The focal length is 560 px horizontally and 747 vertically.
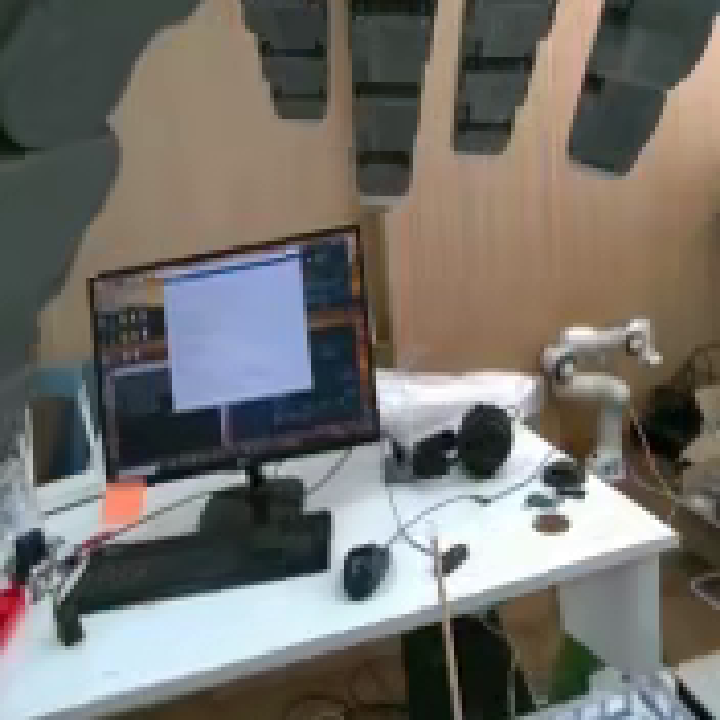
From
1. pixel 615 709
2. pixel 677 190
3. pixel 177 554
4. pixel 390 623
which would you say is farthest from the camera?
pixel 677 190

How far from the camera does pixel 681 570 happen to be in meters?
2.157

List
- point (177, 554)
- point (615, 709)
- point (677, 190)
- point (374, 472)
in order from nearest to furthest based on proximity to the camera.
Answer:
point (615, 709)
point (177, 554)
point (374, 472)
point (677, 190)

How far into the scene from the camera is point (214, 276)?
1.084m

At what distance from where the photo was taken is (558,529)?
0.895m

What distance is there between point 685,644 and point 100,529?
5.900 feet

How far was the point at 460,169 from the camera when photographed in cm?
261.3

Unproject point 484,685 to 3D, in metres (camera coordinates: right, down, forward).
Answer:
(0.258, 0.507, 1.167)

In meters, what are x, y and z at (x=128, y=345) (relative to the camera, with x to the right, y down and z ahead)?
(-0.447, -0.021, 1.081)

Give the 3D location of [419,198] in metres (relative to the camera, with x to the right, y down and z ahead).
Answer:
(0.274, -0.564, 2.585)

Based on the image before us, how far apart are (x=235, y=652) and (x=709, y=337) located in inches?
121.30

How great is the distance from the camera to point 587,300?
111.54 inches

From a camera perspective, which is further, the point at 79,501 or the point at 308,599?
the point at 79,501

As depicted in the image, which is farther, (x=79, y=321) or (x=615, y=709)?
(x=79, y=321)

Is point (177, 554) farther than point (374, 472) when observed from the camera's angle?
No

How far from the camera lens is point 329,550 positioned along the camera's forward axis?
924 mm

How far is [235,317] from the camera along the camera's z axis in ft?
3.563

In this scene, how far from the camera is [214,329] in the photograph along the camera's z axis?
108.5cm

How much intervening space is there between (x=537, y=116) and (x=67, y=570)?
2.462 metres

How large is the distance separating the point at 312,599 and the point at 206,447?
1.203 ft

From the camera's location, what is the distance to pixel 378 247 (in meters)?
2.774

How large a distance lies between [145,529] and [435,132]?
195.4 centimetres

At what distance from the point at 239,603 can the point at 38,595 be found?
383 mm
